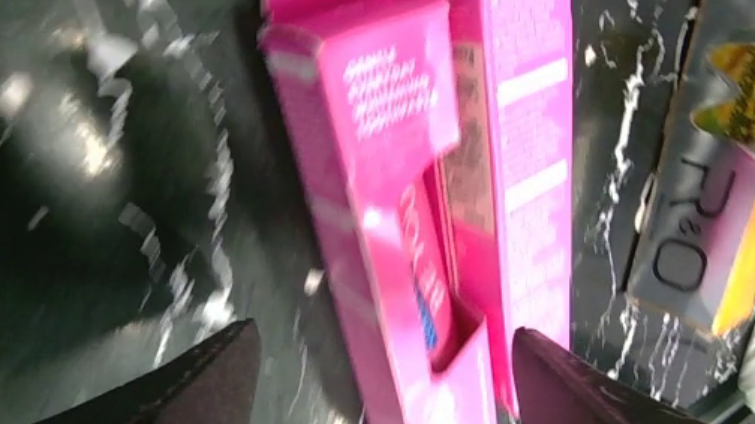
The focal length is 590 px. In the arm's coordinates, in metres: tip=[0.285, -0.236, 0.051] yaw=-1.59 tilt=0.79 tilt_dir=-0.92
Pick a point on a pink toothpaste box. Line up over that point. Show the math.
Pink toothpaste box: at (355, 44)
Going straight down, the gripper lands at: (354, 318)
Offset right in the image ≈ -0.004 m
Offset up in the image ≈ 0.072 m
Image right, in the arm's axes = (cos(yaw), sin(yaw)) = (cos(-1.59), sin(-1.59)) = (-0.019, -1.000)
Image up, in the arm's axes = (-sin(yaw), cos(yaw)) = (1.000, -0.019)
Move = offset right · image right + offset up · image up = -0.004 · (-0.019, -1.000) + 0.072 · (1.000, -0.019) = (0.072, 0.003) m
Target = tip + move = (0.285, -0.236) + (0.072, 0.003) = (0.357, -0.233) m
Length of the move = √(0.072² + 0.003²) = 0.072 m
Already lined up (within 0.02 m)? 0.072 ≥ 0.02, so no
